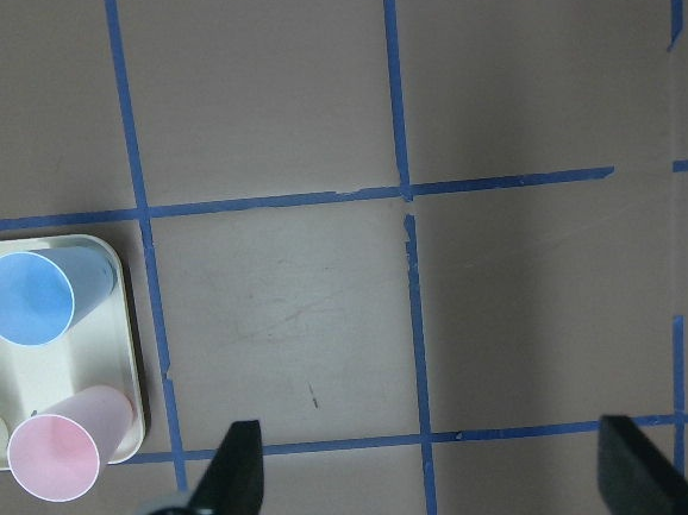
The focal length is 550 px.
Counting only the direction the gripper points, the IKEA cup at (51, 288) is ahead of the jaw tips by 309 millimetres.
With respect to the fingers, the IKEA cup at (51, 288) is located on the left.
